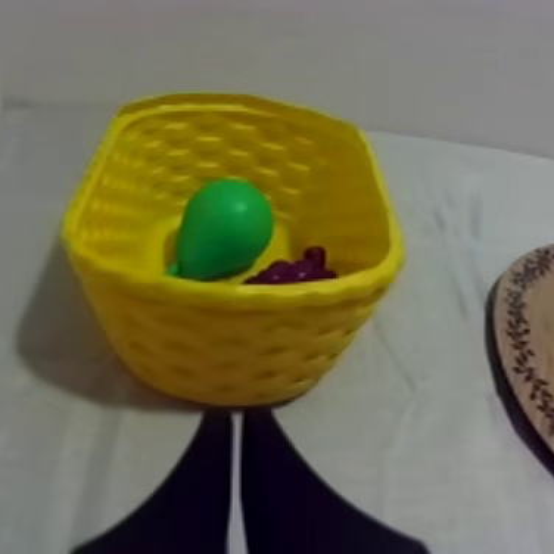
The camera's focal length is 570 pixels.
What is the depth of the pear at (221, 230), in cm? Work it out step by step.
Physical size ≈ 6.5 cm
Endpoints: (181, 221), (268, 242)
Apparent size = √((268 − 181)² + (242 − 221)²) = 89 px
Distance from the camera = focal length × physical size / apparent size = 570 × 6.5 / 89 = 41.6 cm
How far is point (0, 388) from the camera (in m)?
0.348
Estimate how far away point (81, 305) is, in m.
0.411
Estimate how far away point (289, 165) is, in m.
0.451
